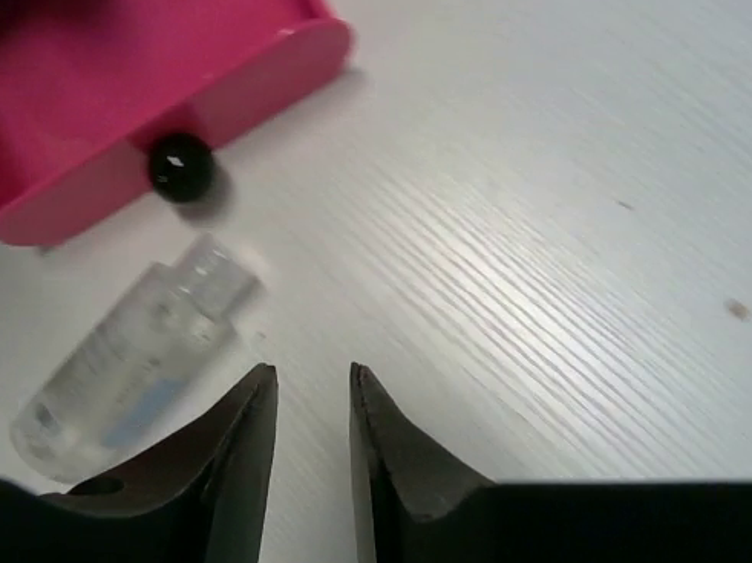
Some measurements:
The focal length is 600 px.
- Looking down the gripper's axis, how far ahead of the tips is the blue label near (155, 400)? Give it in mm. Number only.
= 57
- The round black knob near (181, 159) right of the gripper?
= No
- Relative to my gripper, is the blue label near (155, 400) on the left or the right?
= left
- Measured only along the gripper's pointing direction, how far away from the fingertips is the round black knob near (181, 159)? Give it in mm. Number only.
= 120
